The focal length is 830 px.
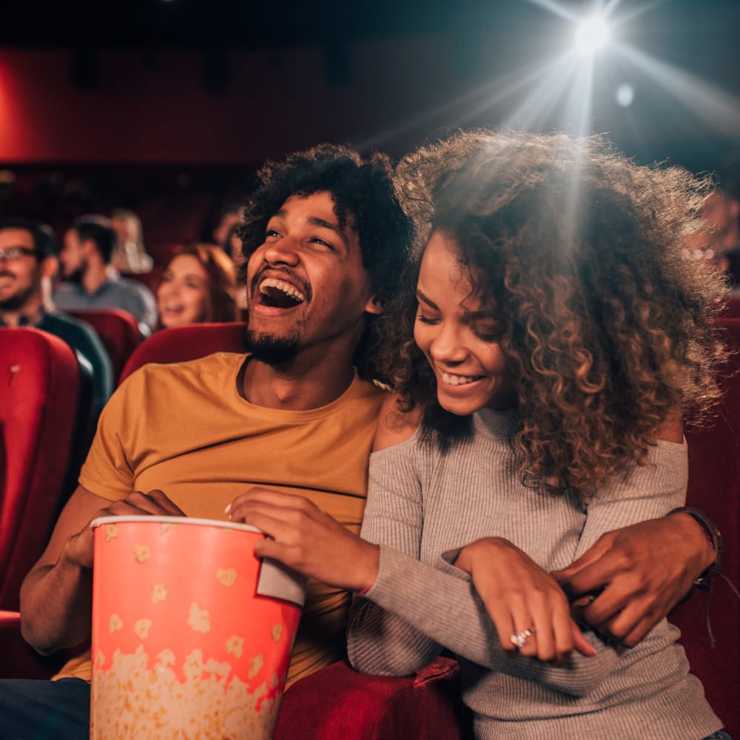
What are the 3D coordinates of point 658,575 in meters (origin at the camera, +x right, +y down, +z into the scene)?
(0.28, 0.20, 0.80)

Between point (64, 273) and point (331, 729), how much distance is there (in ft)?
12.4

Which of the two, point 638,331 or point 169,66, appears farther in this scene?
point 169,66

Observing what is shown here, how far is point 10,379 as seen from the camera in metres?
1.35

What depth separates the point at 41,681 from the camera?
1019 mm

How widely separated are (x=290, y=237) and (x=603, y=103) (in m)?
6.92

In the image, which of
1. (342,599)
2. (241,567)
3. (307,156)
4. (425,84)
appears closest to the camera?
(241,567)

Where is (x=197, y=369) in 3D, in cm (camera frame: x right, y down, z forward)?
(-27, 0, 131)

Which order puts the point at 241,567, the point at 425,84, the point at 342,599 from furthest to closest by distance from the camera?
the point at 425,84, the point at 342,599, the point at 241,567

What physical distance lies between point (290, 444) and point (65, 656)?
429 mm

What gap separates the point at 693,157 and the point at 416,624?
5.23 m

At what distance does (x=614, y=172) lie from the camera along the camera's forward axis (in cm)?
98

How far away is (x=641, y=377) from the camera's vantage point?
2.97 ft

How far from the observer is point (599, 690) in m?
0.87

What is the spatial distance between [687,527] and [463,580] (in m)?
0.26

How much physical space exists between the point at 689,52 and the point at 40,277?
6.49m

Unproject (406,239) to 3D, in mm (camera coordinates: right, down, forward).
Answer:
(60, -213, 1347)

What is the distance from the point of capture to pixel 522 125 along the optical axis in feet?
4.25

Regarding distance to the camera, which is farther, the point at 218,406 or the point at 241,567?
the point at 218,406

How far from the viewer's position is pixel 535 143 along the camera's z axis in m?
1.04

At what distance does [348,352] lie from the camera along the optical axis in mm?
1362

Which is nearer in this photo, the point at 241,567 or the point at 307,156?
the point at 241,567

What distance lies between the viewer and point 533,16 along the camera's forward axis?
24.9 ft
